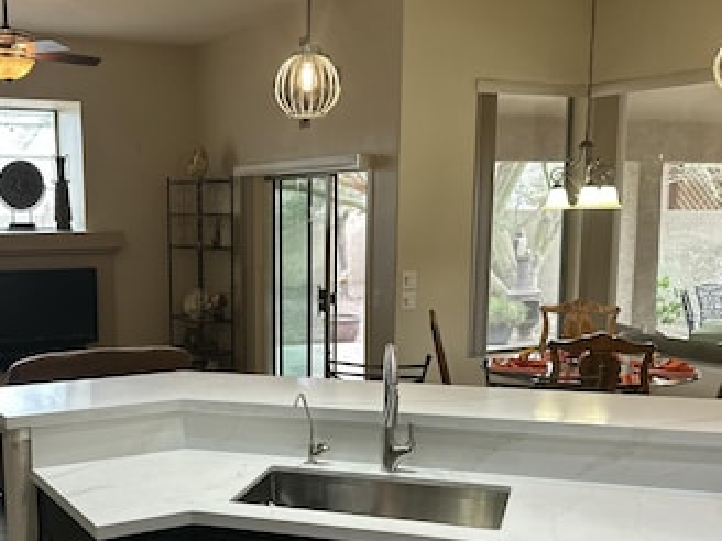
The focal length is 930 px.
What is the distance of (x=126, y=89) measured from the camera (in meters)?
8.41

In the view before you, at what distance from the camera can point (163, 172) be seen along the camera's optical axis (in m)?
8.65

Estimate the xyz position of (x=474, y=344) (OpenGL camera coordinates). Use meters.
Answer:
(0.79, -0.53, -6.78)

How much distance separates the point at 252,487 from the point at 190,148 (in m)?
6.38

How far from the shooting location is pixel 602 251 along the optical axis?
7.19 m

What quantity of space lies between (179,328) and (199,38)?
2639mm

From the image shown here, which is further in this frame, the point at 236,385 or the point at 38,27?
the point at 38,27

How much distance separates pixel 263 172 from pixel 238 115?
68 cm

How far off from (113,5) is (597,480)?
211 inches

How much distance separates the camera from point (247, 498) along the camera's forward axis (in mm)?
2738

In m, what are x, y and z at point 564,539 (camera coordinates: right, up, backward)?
(0.51, -0.68, -2.39)

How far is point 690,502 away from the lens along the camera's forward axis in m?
2.74

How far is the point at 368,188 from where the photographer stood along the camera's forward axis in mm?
6530

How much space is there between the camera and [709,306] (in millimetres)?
6944

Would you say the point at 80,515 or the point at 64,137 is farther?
the point at 64,137

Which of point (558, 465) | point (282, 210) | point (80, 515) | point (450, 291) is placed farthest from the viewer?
point (282, 210)

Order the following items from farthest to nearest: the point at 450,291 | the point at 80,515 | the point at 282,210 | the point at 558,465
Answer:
the point at 282,210 → the point at 450,291 → the point at 558,465 → the point at 80,515

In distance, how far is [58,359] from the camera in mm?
4974

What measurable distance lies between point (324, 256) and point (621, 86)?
7.91 feet

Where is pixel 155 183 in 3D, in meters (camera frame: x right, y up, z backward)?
(-1.92, 0.81, -8.61)

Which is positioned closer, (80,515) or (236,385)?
(80,515)

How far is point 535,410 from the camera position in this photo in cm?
307

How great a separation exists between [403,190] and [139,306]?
132 inches
